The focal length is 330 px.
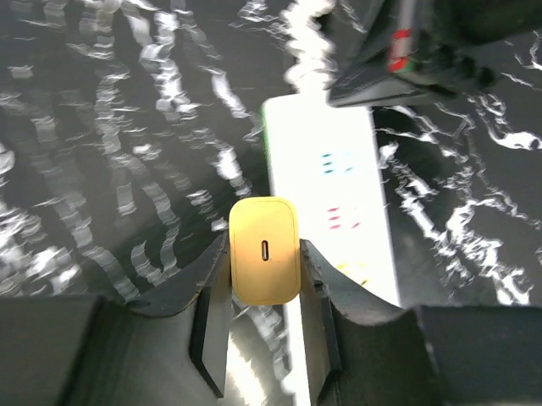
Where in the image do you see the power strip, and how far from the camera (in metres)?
(326, 194), 0.245 metres

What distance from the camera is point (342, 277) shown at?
0.10 m

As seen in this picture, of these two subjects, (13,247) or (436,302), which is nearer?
(436,302)

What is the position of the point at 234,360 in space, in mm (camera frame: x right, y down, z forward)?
(-31, 126, 267)

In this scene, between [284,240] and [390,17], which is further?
[390,17]

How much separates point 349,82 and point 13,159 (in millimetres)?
323

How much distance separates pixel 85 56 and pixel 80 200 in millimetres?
146

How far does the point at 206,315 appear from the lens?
81 millimetres

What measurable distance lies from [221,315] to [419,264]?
201mm

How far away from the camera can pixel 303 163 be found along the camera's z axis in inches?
9.89

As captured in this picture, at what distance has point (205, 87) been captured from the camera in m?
0.30

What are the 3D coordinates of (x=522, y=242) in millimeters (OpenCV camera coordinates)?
(193, 28, 252)

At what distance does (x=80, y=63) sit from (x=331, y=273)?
13.72 inches

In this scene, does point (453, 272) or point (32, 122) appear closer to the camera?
point (453, 272)

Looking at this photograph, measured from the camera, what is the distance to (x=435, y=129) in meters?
0.27

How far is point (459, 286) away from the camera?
253mm

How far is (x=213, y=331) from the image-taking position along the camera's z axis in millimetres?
94

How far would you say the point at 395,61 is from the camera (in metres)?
0.16
